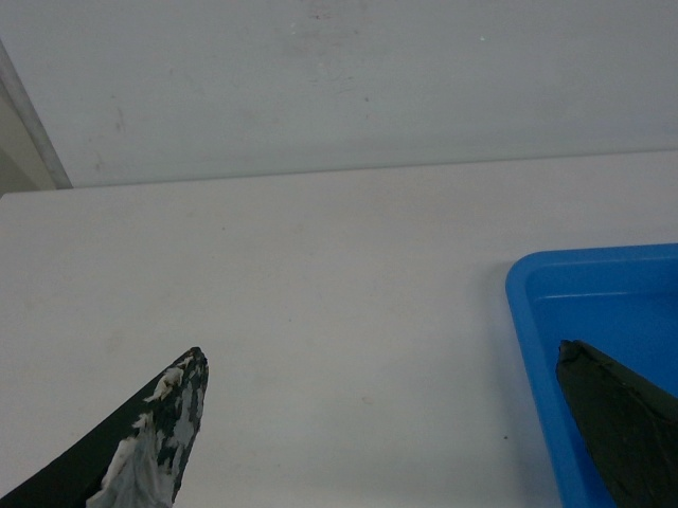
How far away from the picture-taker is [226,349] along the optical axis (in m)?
0.334

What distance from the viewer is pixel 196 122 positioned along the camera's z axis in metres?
0.460

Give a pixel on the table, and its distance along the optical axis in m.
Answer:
(318, 275), 0.371 m

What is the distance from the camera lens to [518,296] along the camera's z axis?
29.7 centimetres

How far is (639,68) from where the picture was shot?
0.404m

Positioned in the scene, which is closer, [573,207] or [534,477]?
[534,477]

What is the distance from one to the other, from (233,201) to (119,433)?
1.303ft

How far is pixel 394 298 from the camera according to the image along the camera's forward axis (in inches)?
13.59

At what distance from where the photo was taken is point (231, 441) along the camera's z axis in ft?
0.943

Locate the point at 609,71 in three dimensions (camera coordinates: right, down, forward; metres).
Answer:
(0.251, -0.188, 0.407)

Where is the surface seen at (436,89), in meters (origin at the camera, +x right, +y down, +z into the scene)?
(0.089, -0.178, 0.426)

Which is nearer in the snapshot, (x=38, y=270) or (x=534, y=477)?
(x=534, y=477)

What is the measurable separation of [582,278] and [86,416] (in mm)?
379

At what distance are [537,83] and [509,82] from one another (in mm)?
28

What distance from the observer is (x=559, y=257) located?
310 millimetres

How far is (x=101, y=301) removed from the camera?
380 mm

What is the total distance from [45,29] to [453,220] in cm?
43.5

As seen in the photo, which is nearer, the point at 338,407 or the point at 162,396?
the point at 162,396
